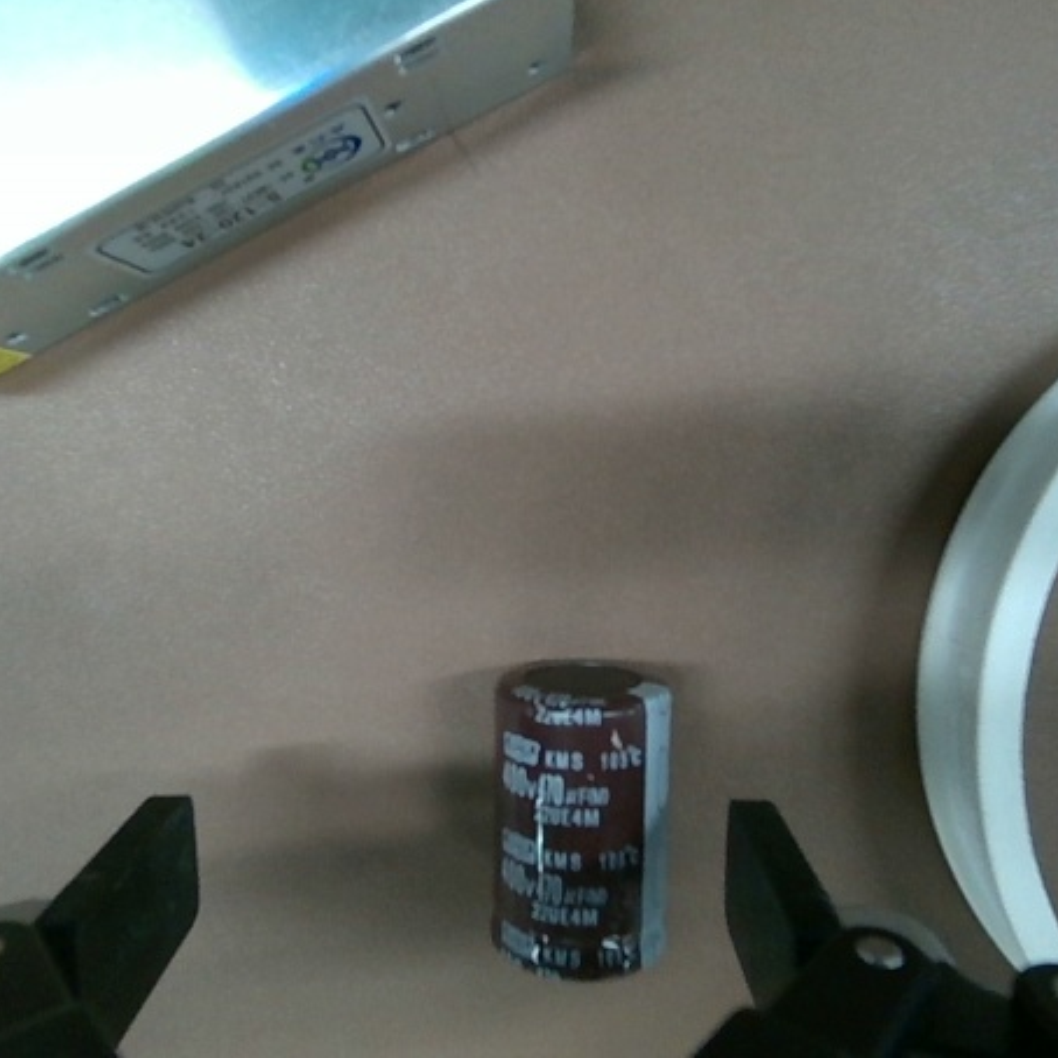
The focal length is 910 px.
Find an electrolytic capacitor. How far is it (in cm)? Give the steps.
Pixel: (576, 819)
Edges: (580, 980), (584, 663)
Apparent size = sqrt((584 - 580)**2 + (980 - 663)**2) = 317 px
Actual size ~ 5.2 cm
Depth = focal length * actual size / apparent size = 910 * 5.2 / 317 = 14.9 cm
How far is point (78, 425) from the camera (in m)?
0.168
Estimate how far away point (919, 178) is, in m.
0.161
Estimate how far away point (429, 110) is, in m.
0.149
